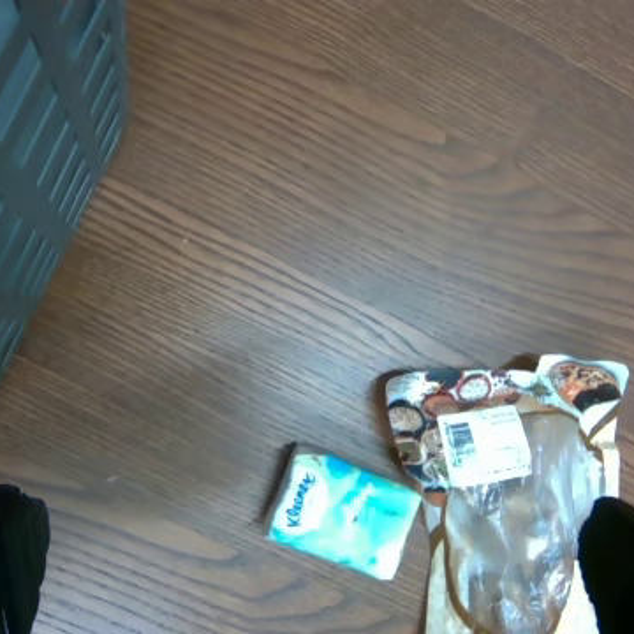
I need the distance from the fingertips to the glossy teal tissue pack seen at (342, 511).
A: 22.6 cm
B: 44.5 cm
C: 87.3 cm
-> A
